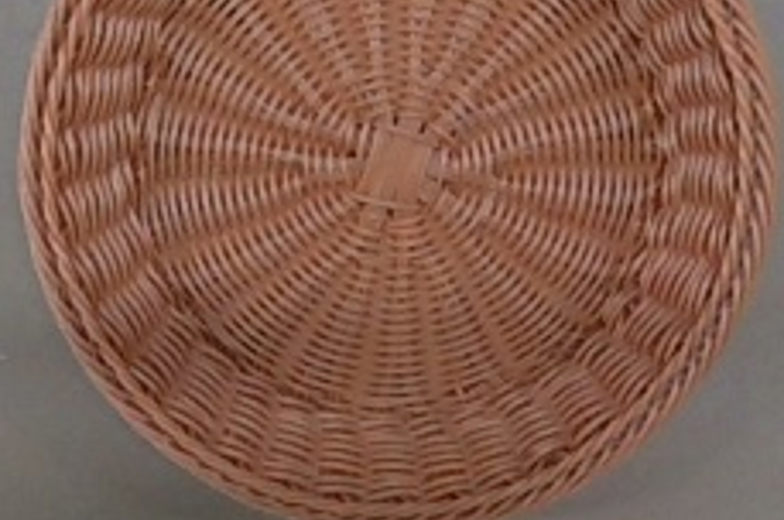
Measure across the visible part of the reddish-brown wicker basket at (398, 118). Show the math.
Physical size ~ 28.8 cm
Opposite edges: (22, 150), (772, 150)
Apparent size = 772 - 22 = 750 px
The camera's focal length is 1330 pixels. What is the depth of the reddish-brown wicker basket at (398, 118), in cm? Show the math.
Depth = focal length * physical size / apparent size = 1330 * 28.8 / 750 = 51.1 cm
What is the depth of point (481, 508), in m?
0.554
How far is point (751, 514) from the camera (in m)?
0.613
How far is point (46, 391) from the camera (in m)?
0.592
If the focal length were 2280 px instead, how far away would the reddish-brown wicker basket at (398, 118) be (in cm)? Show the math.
Depth = focal length * physical size / apparent size = 2280 * 28.8 / 750 = 87.6 cm
